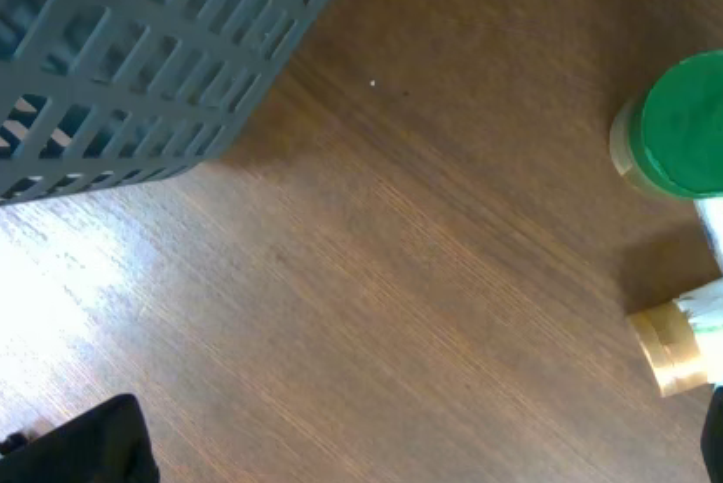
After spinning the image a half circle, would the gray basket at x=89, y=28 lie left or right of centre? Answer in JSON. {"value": "right"}
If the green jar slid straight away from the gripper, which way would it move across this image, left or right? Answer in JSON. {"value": "right"}
